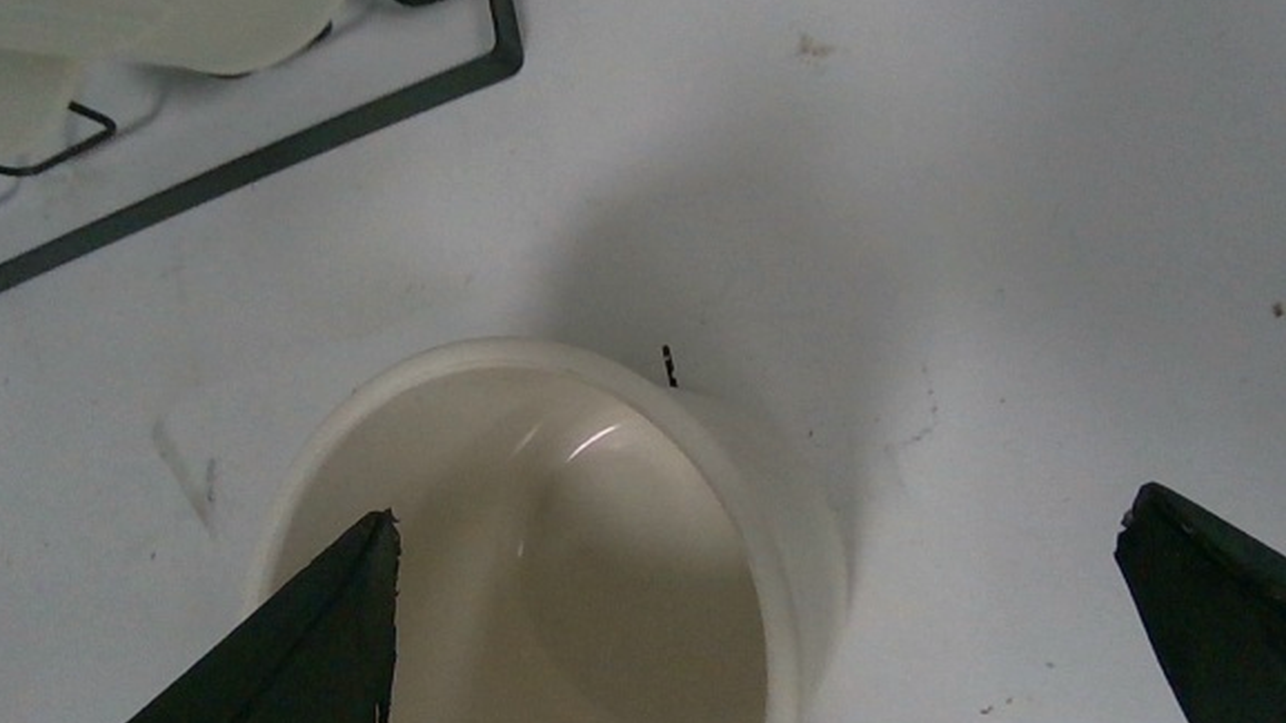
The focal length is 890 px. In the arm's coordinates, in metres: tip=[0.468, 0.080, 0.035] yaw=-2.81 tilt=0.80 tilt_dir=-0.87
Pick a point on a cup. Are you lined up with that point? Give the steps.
Cup: pixel (621, 583)
Going straight down, the gripper lands at: (852, 514)
Error right in the image ≈ -0.057 m
Error up in the image ≈ -0.017 m
Image right, in the arm's axes = (cos(yaw), sin(yaw)) = (cos(-2.81), sin(-2.81)) = (-0.946, -0.326)
Image up, in the arm's axes = (-sin(yaw), cos(yaw)) = (0.326, -0.946)
Move = error right · image right + error up · image up = -0.057 · (-0.946, -0.326) + (-0.017) · (0.326, -0.946) = (0.048, 0.035) m
Goal = tip + move = (0.468, 0.080) + (0.048, 0.035) = (0.516, 0.115) m
Distance to move = √(0.048² + 0.035²) = 0.059 m
Lined up (within 0.02 m)? 0.059 ≥ 0.02, so no
